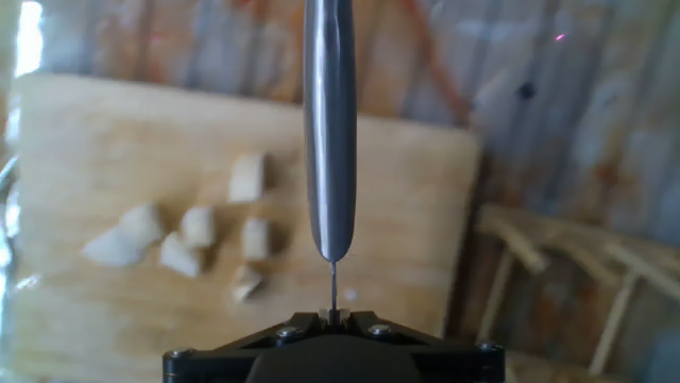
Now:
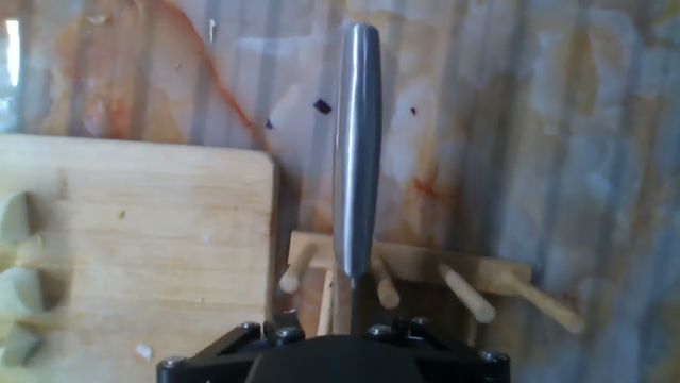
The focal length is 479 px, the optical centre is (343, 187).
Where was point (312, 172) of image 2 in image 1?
[507, 151]
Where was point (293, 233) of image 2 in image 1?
[485, 206]
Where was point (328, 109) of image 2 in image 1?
[532, 93]
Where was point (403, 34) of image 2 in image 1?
[612, 29]
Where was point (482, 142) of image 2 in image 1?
[667, 135]
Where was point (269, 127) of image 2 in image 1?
[473, 107]
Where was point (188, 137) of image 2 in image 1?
[399, 111]
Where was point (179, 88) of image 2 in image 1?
[396, 66]
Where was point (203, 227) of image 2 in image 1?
[413, 194]
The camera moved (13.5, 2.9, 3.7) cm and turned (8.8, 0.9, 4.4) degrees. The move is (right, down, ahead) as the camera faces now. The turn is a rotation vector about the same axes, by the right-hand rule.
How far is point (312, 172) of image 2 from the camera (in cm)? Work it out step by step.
Same point in image 1: (507, 151)
Lens distortion: small
Corrected for the turn = (507, 151) rotated by (-8.8, -0.9, -4.4) degrees = (498, 213)
Disparity in x = 498 − 312 = 186 px
Pixels from centre = 498 − 343 = 155 px
Depth = (focal length × move right − pixels from centre × move ahead) ÷ disparity = (479 × 13.5 − 155 × 3.7) ÷ 186 = (6466.5 − 573.5) ÷ 186 = 5893 ÷ 186 = 31.7 cm
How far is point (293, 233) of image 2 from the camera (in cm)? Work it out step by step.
Same point in image 1: (485, 206)
Lens distortion: small
Corrected for the turn = (485, 206) rotated by (-8.8, -0.9, -4.4) degrees = (483, 269)
Disparity in x = 483 − 293 = 190 px
Pixels from centre = 483 − 343 = 140 px
Depth = (focal length × move right − pixels from centre × move ahead) ÷ disparity = (479 × 13.5 − 140 × 3.7) ÷ 190 = (6466.5 − 518) ÷ 190 = 5948.5 ÷ 190 = 31.3 cm
